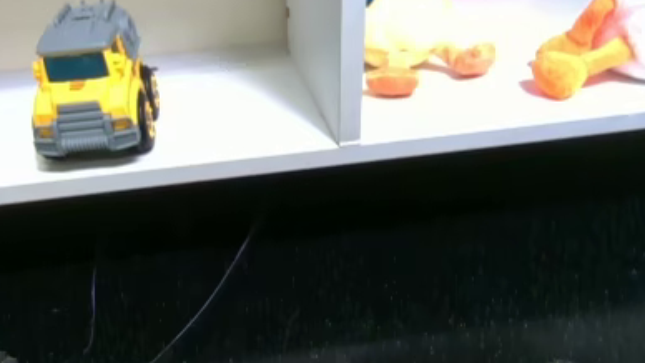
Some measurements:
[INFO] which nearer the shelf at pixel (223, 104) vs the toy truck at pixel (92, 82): The toy truck
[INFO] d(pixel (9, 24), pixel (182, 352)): 12.0 inches
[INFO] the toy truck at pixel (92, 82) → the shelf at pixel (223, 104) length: 4.1 inches
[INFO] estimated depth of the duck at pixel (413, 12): 14.6 inches
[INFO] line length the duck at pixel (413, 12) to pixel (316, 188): 5.8 inches
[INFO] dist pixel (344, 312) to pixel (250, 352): 2.5 inches
